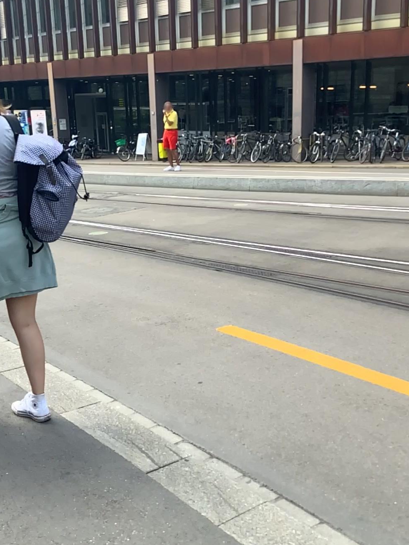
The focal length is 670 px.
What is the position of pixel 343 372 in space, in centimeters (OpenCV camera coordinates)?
(81, 58, 384)

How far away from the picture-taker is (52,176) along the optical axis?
2.92 metres

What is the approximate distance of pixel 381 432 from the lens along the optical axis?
123 inches

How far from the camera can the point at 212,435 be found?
3.20 metres

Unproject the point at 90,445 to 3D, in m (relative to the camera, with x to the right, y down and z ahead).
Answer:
(-0.50, 0.76, 2.95)

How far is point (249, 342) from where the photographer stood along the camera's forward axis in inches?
176

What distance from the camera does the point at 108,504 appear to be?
2.49 metres

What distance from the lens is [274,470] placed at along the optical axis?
2.86 meters

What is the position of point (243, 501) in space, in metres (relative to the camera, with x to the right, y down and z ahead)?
(0.15, 0.86, 2.50)

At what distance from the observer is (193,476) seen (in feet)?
8.77

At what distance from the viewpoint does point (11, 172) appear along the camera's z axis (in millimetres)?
3005

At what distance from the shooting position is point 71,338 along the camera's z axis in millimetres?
4712
